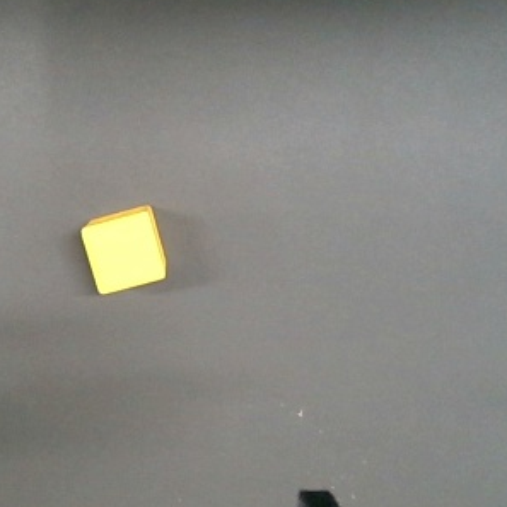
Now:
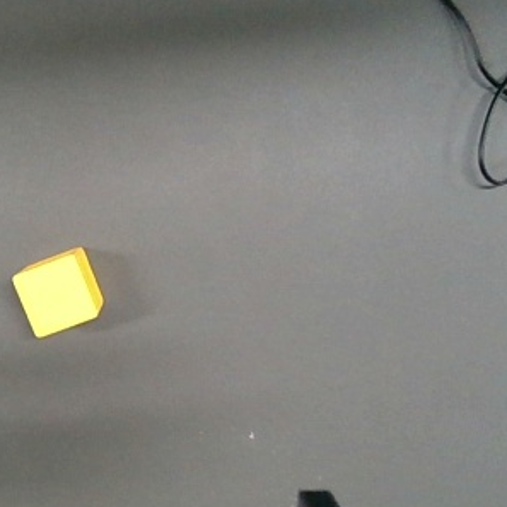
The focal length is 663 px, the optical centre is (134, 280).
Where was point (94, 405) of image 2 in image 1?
[144, 369]
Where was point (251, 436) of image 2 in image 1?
[301, 414]
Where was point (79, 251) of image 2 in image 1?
[148, 210]
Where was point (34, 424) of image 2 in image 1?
[81, 383]
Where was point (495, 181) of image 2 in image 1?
out of view
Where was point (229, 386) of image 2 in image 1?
[284, 362]
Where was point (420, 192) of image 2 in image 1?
[503, 181]
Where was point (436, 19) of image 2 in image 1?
out of view
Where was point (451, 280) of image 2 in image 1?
out of view
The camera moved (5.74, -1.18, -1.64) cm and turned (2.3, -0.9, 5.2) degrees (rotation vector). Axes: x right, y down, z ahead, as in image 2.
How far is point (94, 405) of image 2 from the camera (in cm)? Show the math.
Same point in image 1: (144, 369)
Lens distortion: small
With the camera's turn undone = (144, 369) rotated by (-2.3, 0.9, -5.2) degrees = (164, 395)
Parallax in x = 164 - 94 = 70 px
Pixels from centre = 164 - 134 = 30 px
Depth = (focal length × move right - pixels from centre × move ahead) / parallax = (663 × 5.74 - 30 × (-1.64)) / 70 = (3805.62 - (-49.2)) / 70 = 3854.82 / 70 = 55.1 cm
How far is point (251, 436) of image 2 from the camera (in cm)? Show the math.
Same point in image 1: (301, 414)
Lens distortion: small
With the camera's turn undone = (301, 414) rotated by (-2.3, 0.9, -5.2) degrees = (326, 426)
Parallax in x = 326 - 251 = 75 px
Pixels from centre = 326 - 134 = 192 px
Depth = (focal length × move right - pixels from centre × move ahead) / parallax = (663 × 5.74 - 192 × (-1.64)) / 75 = (3805.62 - (-314.88)) / 75 = 4120.5 / 75 = 54.9 cm
